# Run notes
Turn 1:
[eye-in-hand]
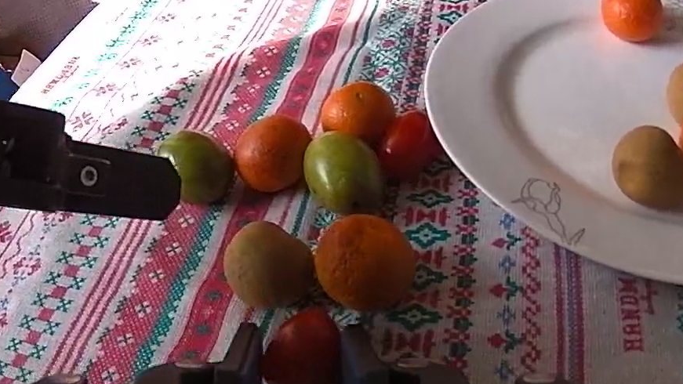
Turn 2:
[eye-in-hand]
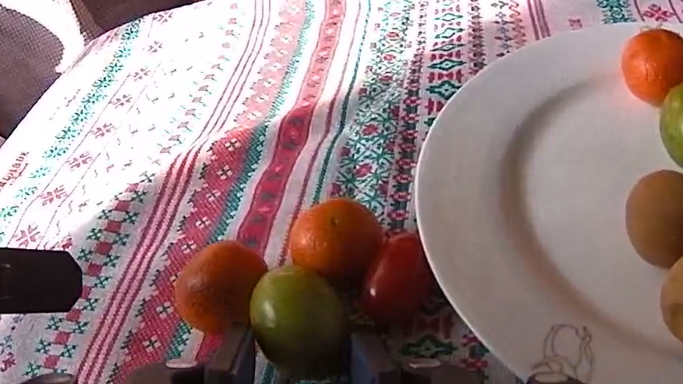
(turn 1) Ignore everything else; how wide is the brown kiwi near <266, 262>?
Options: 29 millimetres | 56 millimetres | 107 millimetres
29 millimetres
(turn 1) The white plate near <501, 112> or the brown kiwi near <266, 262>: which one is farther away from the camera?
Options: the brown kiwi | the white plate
the white plate
